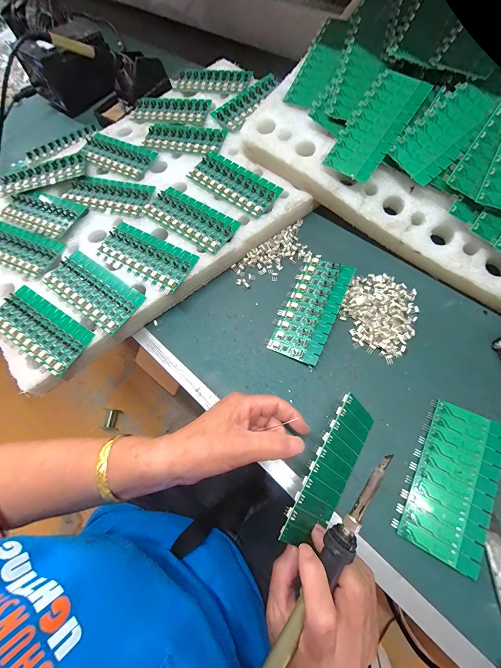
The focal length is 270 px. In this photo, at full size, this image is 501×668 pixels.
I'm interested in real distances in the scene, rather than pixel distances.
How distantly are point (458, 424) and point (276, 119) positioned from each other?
44.7 centimetres

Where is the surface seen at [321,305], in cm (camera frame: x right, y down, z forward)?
(8.8, -3.5, 33.3)

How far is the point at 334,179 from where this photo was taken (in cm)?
35.0

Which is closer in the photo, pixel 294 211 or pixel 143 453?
pixel 143 453

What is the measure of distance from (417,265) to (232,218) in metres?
0.251

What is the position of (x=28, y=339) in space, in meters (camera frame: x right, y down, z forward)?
(-0.269, 0.006, 0.326)

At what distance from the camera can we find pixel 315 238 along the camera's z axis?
391 millimetres

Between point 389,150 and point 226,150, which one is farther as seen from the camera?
point 226,150

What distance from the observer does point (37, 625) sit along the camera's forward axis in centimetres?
15.9

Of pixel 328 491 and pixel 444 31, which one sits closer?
pixel 328 491

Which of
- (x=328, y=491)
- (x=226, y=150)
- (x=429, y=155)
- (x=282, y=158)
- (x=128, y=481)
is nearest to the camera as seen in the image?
(x=128, y=481)

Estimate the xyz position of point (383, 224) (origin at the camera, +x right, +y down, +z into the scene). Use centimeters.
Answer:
(16.9, -13.9, 34.1)

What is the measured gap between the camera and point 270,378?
32.1cm

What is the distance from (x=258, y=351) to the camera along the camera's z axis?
0.336 m

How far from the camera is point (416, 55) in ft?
1.070

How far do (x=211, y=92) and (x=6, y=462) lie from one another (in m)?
0.617

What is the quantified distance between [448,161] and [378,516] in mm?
396

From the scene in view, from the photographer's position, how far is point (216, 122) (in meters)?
0.447

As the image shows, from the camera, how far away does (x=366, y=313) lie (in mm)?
330

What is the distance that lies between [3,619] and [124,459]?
0.098 metres

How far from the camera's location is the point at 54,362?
313mm

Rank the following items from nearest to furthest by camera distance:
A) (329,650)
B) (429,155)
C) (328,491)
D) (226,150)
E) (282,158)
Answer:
(329,650), (328,491), (429,155), (282,158), (226,150)

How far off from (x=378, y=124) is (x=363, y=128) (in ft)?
0.057
